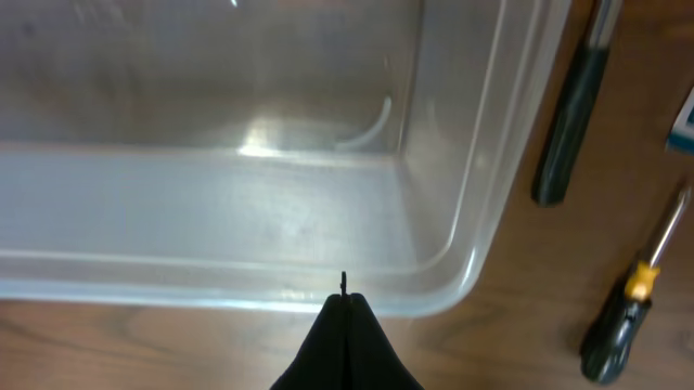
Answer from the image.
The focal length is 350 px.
depth at the point at (672,173)	19.1 centimetres.
depth reading for the point at (52,114)	19.0 centimetres.
depth offset the point at (566,346) relative to the point at (135,63)	7.6 centimetres.
the point at (190,183) ↔ the point at (672,173) distance	27.1 centimetres.
